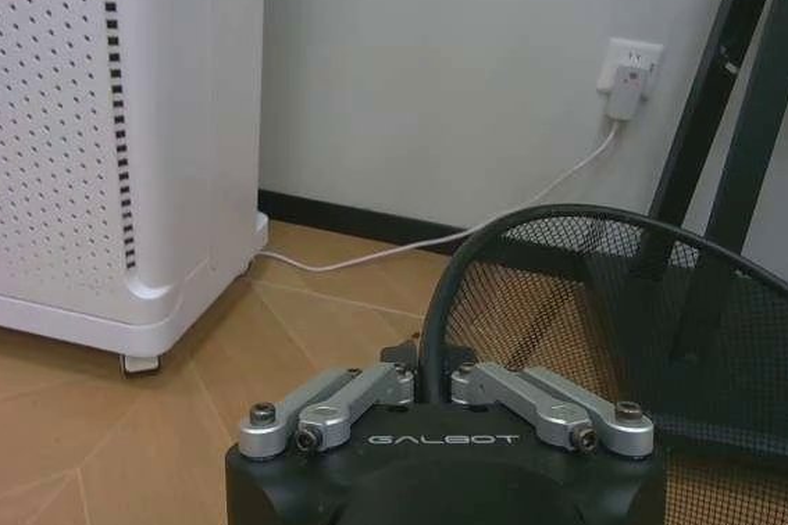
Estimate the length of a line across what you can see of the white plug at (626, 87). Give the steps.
True size ≈ 8.3 cm
Endpoints: (619, 119), (632, 66)
Size in the image = √((632 - 619)² + (119 - 66)²) = 55 px
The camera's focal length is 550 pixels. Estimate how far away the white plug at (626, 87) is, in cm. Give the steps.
Distance from the camera = focal length × true size / size in the image = 550 × 8.3 / 55 = 83.0 cm
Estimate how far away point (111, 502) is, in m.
0.504
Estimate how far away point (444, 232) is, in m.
1.044
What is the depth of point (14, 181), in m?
0.535
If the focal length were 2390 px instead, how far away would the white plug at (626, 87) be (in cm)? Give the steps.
Distance from the camera = focal length × true size / size in the image = 2390 × 8.3 / 55 = 360.7 cm
